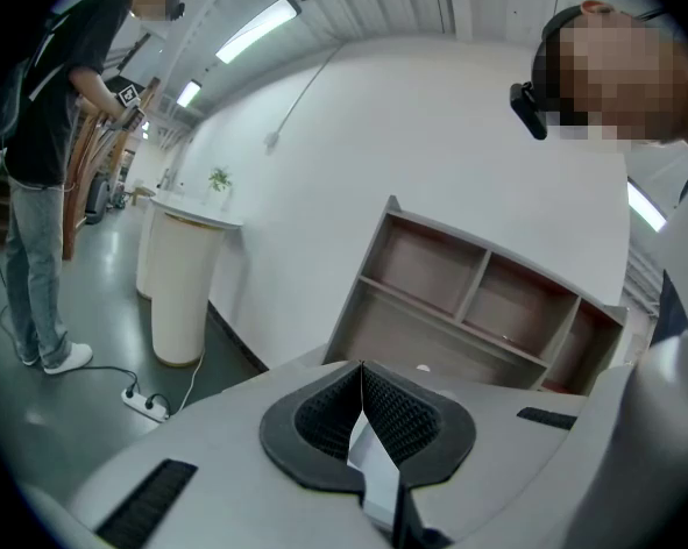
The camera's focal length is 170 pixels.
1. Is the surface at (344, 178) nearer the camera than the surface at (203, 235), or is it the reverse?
the surface at (203, 235)
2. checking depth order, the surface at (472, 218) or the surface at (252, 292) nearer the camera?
the surface at (472, 218)
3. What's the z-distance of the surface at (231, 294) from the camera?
105.7 cm
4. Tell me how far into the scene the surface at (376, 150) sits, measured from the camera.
66.8 cm
